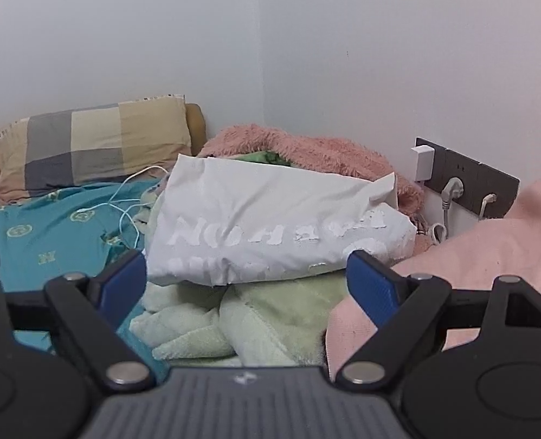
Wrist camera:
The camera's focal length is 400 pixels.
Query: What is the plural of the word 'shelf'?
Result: Shelves
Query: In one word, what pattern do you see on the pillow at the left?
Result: Checked
Query: How far away does the wall socket strip at (468, 178) sit from the point where this was shot? (in inches) No need to be exact. Just the number.
Result: 22
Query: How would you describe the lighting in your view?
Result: Fairly even indoor light
Query: Estimate the true distance between the teal printed sheet at (51, 232) and the wall socket strip at (468, 178). (in inches) No need to be exact. Just the number.
Result: 36
Query: Need depth of the teal printed sheet at (51, 232) from the camera. (in inches) No need to be exact. Just the number.
Result: 35
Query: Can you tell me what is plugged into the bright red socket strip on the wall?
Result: The strip is black, not red; a white charger and plugs are in it.
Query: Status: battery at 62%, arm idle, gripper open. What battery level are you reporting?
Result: My battery is at 62%.
